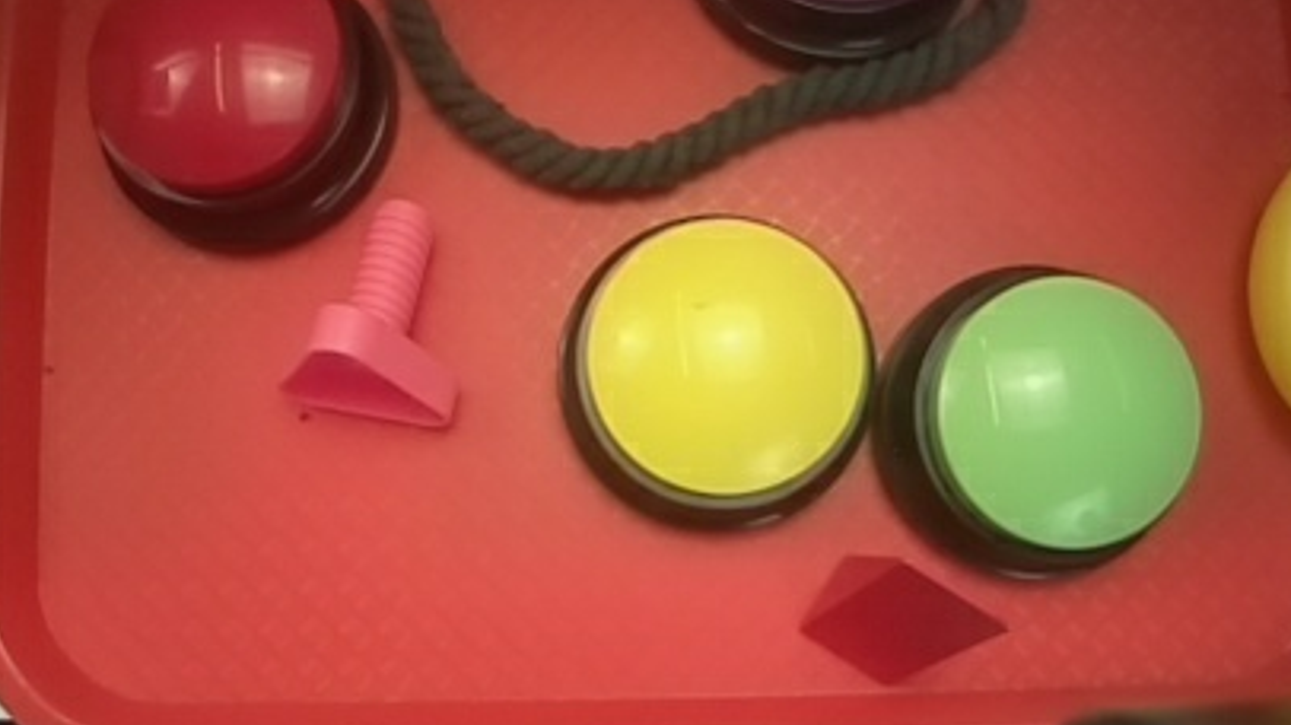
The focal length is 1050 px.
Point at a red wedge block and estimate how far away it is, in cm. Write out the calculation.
Location: (901, 618)
Edge pixels: (869, 679), (931, 579)
Size in pixels = √((931 - 869)² + (679 - 579)²) = 118 px
Physical size ≈ 3.3 cm
Depth = focal length × physical size / size in pixels = 1050 × 3.3 / 118 = 29.4 cm
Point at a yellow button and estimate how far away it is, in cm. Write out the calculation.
Location: (720, 354)
Edge pixels: (580, 359), (869, 359)
Size in pixels = 869 - 580 = 289 px
Physical size ≈ 7.7 cm
Depth = focal length × physical size / size in pixels = 1050 × 7.7 / 289 = 28.0 cm
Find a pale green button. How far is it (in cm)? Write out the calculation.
Location: (1060, 411)
Edge pixels: (970, 317), (1164, 510)
Size in pixels = √((1164 - 970)² + (510 - 317)²) = 274 px
Physical size ≈ 7.1 cm
Depth = focal length × physical size / size in pixels = 1050 × 7.1 / 274 = 27.2 cm
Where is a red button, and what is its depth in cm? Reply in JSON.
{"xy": [227, 65], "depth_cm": 27.3}
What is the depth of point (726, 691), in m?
0.29
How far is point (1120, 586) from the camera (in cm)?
29.6
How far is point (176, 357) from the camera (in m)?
0.30
